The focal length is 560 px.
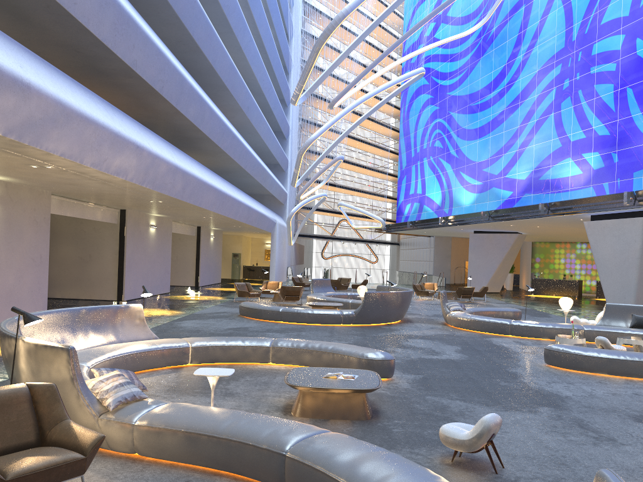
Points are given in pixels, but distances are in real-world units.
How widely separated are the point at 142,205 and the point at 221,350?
11106 mm

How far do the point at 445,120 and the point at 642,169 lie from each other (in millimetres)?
17873

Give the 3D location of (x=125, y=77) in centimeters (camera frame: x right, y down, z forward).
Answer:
(-549, -511, 1557)

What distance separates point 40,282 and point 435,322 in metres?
11.5

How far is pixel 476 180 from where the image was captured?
33971 millimetres

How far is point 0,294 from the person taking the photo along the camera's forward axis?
13270mm

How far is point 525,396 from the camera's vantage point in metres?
7.93

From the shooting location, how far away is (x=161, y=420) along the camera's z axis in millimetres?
4923

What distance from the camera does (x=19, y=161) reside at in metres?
10.3

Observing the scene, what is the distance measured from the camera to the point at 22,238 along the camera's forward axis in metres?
14.1

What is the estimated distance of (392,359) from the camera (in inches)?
341

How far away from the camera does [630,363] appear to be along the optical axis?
30.9 ft

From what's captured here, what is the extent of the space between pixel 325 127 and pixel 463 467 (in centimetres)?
2496

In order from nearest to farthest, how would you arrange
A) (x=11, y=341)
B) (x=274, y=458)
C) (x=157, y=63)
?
(x=274, y=458) < (x=11, y=341) < (x=157, y=63)

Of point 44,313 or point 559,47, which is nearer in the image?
point 44,313

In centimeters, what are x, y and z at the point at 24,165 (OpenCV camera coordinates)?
(-572, -182, 1071)

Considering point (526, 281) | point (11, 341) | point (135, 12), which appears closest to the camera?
point (11, 341)

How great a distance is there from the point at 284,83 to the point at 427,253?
21.9 m

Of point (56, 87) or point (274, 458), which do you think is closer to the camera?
point (274, 458)

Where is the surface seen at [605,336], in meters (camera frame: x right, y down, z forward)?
(6.98, 1.88, 13.67)

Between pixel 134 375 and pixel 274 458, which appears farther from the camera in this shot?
pixel 134 375

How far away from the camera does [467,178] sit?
35.0 metres

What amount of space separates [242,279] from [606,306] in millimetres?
32066
